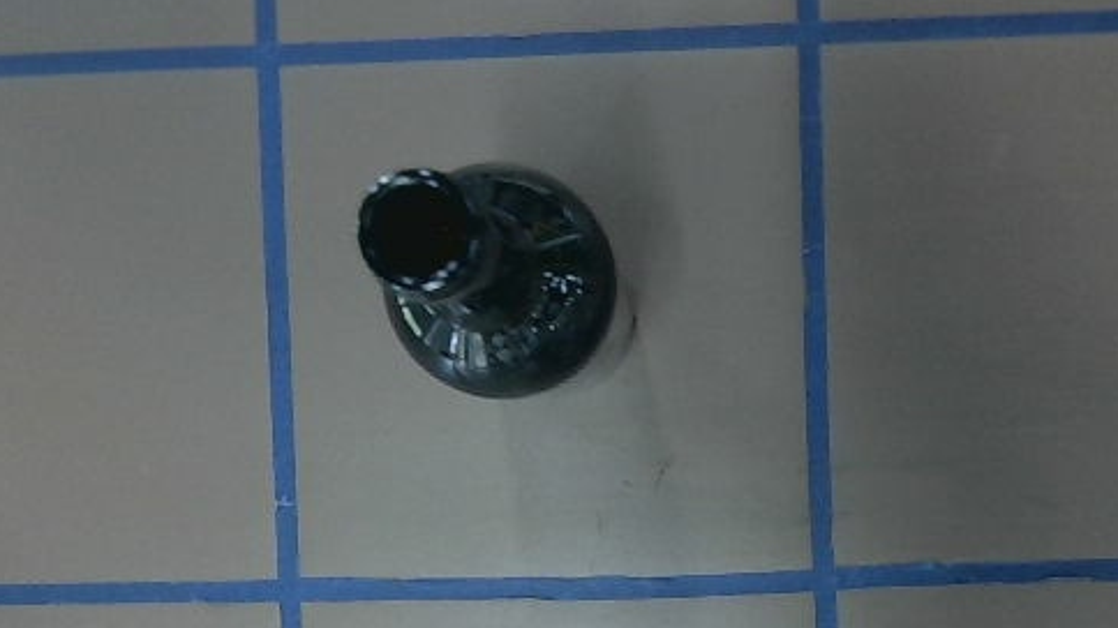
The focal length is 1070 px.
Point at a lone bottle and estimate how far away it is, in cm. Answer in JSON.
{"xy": [476, 287], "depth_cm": 24.1}
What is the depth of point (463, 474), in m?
0.478
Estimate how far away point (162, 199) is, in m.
0.476
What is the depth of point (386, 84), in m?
0.471
